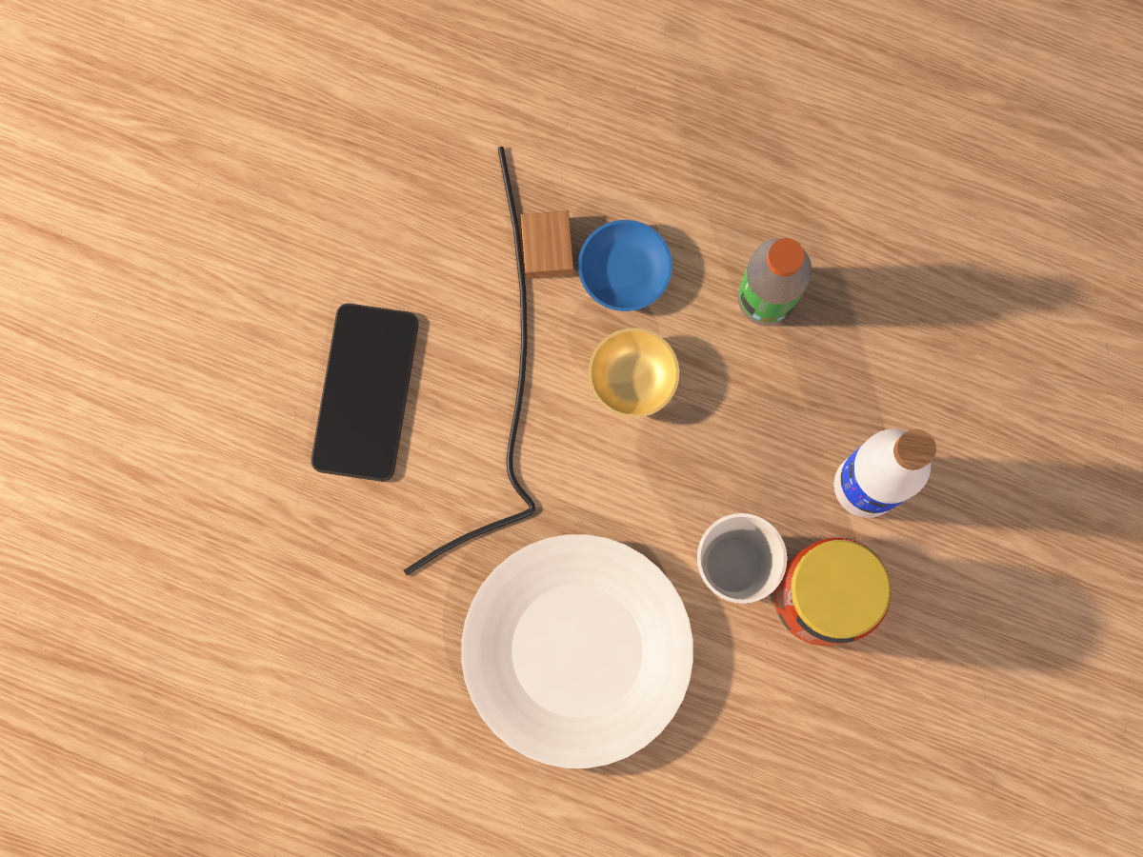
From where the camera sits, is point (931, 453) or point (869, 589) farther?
point (869, 589)

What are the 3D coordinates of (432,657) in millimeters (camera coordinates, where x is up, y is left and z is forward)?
(-206, 125, 1497)

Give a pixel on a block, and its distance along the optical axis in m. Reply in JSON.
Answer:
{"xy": [547, 245], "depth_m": 1.532}

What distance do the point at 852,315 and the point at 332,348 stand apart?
48.2 centimetres

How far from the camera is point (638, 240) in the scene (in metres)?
1.55

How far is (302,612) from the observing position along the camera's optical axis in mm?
1504

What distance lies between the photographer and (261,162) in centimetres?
157.1

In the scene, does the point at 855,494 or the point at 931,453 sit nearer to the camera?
the point at 931,453

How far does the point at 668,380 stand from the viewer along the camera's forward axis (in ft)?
4.99

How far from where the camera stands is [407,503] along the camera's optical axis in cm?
151.9

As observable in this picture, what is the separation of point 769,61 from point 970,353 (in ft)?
1.10

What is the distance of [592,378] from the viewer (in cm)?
151.1

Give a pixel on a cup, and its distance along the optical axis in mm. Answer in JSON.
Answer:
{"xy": [742, 558], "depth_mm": 1505}

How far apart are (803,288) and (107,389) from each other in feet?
2.11

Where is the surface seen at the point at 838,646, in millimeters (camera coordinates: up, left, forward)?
(-195, -240, 1496)

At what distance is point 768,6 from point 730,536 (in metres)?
0.51

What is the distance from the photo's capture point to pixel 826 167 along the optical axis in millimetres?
1566

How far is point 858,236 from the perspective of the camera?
1.55 metres
